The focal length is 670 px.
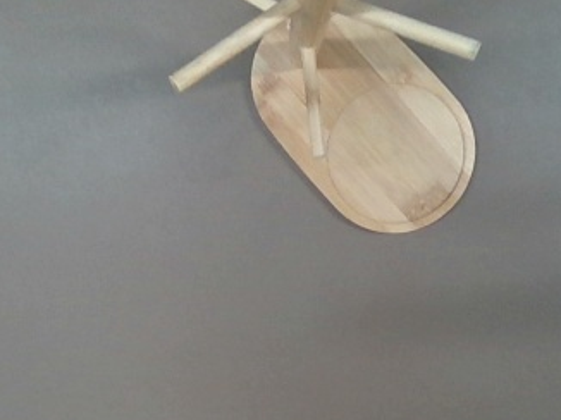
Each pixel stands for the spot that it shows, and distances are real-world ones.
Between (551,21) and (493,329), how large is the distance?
272mm

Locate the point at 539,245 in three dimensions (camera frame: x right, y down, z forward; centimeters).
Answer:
(23.3, 3.2, 60.3)

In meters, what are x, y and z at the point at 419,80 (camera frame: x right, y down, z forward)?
(0.117, -0.109, 0.582)

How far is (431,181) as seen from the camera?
1.934 ft

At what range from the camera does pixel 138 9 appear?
587mm

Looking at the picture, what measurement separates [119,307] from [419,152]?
302 mm

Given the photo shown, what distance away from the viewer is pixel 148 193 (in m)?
0.599

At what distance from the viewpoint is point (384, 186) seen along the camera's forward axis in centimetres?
58.9

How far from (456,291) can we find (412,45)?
220mm

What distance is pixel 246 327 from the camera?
608 mm

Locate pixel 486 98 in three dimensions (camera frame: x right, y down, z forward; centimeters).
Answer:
(17.8, -9.5, 59.4)

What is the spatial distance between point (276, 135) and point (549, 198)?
0.819 ft

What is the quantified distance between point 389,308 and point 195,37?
11.62 inches

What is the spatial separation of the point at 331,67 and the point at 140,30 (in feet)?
0.549

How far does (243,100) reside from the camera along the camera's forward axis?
0.593 meters

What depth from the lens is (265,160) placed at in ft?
1.959

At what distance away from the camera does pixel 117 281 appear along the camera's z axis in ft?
1.983

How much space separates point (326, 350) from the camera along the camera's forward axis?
610mm
